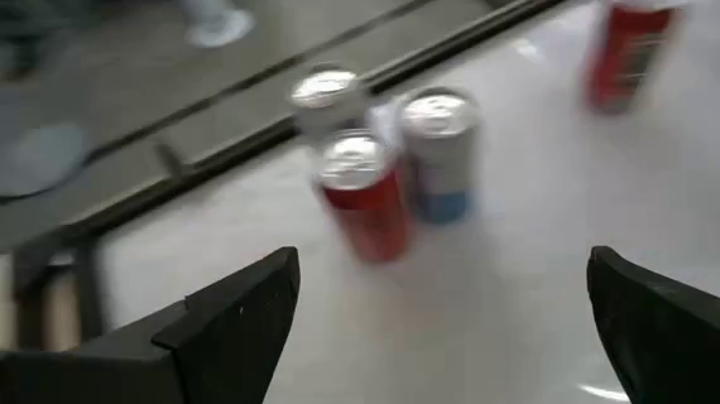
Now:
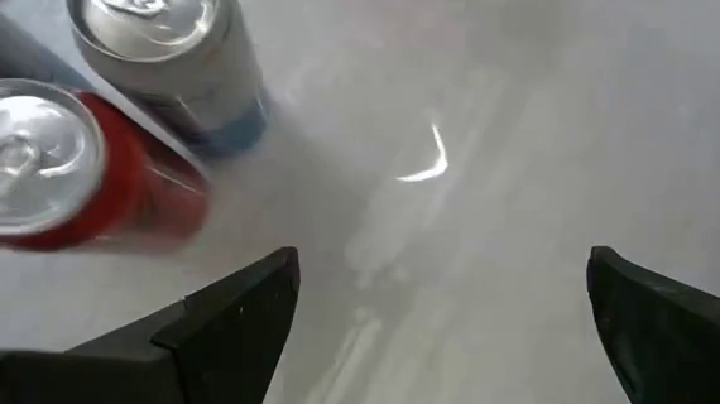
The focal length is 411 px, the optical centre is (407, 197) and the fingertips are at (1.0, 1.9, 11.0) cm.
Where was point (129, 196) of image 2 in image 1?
[382, 198]
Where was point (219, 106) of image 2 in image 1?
[447, 177]
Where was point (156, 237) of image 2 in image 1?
[373, 241]
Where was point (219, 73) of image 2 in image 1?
[457, 153]
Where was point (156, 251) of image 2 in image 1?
[365, 259]
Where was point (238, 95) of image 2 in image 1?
[460, 176]
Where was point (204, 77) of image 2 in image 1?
[448, 153]
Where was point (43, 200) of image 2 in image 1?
[353, 180]
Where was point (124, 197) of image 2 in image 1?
[380, 197]
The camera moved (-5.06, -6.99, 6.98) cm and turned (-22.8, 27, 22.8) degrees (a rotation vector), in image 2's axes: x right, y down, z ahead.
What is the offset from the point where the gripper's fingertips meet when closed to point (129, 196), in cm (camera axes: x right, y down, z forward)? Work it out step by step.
Match in image 1: (382, 198)
Lens distortion: small
With the camera's turn undone = (382, 198) rotated by (22.8, -27, -22.8) degrees = (121, 71)
Shift in y = 71 − 196 = -125 px
Pixels from centre = 71 − 197 = -126 px
Depth = (focal length × move down − pixels from centre × move ahead) ÷ shift = (411 × (-6.99) − (-126) × 6.98) ÷ (-125) = (-2872.89 − (-879.48)) ÷ (-125) = -1993.41 ÷ (-125) = 15.9 cm
Right of the camera ≈ -10.9 cm
Down from the camera ≈ -0.1 cm
Offset = (right, down, depth) − fingertips = (-10.9, -0.1, 15.9) − (1.0, 1.9, 11.0) = (-11.9, -2.0, 4.9) cm
If I closed now, would that point be between the fingertips? no
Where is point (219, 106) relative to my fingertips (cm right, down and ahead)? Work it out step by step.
Match in image 1: (447, 177)
Lens distortion: small
With the camera's turn undone = (447, 177) rotated by (22.8, -27, -22.8) degrees = (190, 19)
Shift in y = 19 − 106 = -87 px
Pixels from centre = 19 − 197 = -178 px
Depth = (focal length × move down − pixels from centre × move ahead) ÷ shift = (411 × (-6.99) − (-178) × 6.98) ÷ (-87) = (-2872.89 − (-1242.44)) ÷ (-87) = -1630.45 ÷ (-87) = 18.7 cm
Right of the camera = (x − centre x) × depth ÷ focal length = (219 − 407) × 18.7 ÷ 411 = -8.6 cm
Down from the camera = (y − centre y) × depth ÷ focal length = (106 − 197) × 18.7 ÷ 411 = -4.1 cm
Offset = (right, down, depth) − fingertips = (-8.6, -4.1, 18.7) − (1.0, 1.9, 11.0) = (-9.6, -6.0, 7.7) cm
If I closed now, would that point be between the fingertips? no
